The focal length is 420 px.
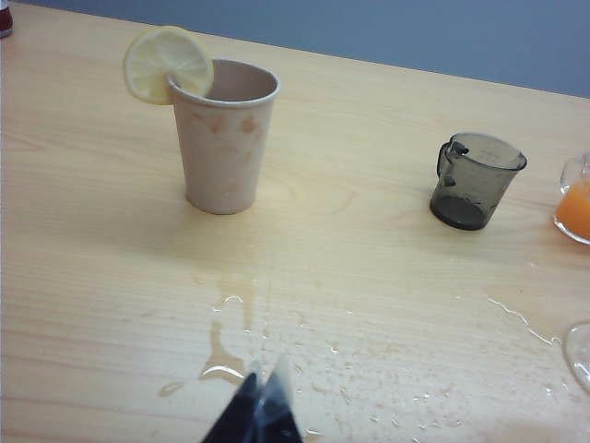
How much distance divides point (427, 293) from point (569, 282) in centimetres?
11.8

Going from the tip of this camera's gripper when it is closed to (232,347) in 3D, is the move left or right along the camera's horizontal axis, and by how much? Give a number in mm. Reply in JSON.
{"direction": "left", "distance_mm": 29}

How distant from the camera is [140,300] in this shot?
244 mm

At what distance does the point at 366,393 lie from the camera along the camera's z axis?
21.9 cm

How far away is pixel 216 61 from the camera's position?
29.7 cm

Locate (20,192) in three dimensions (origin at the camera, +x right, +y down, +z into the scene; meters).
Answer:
(-0.202, -0.022, 0.301)

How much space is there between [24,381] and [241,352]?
103mm

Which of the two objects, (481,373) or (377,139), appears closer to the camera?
(481,373)

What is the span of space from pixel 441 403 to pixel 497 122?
423mm

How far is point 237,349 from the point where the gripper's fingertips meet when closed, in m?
0.139

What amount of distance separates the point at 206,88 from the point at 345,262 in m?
0.151

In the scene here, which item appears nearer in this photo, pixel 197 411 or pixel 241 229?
pixel 197 411

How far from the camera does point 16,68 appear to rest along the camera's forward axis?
1.494ft

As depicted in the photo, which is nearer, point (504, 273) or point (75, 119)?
point (504, 273)

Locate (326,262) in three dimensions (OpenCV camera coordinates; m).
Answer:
(0.017, 0.028, 0.291)

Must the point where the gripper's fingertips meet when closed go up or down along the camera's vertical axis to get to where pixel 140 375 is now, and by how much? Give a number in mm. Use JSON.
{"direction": "down", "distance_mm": 38}

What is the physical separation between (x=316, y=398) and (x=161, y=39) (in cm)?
22.1

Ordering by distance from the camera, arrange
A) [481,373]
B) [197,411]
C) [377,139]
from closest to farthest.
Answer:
1. [197,411]
2. [481,373]
3. [377,139]

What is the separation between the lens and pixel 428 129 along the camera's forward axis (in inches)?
19.26

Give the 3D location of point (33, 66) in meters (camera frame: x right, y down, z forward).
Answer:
(-0.299, -0.173, 0.466)

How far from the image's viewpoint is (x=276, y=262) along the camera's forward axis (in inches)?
11.16

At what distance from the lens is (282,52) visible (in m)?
0.629

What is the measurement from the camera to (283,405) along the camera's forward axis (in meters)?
0.207

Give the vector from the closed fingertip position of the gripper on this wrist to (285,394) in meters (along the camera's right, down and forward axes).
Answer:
(0.000, 0.049, 0.117)

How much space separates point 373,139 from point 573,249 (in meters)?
0.210

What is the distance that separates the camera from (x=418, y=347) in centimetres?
24.7

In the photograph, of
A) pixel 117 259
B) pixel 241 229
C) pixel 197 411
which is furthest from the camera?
pixel 241 229
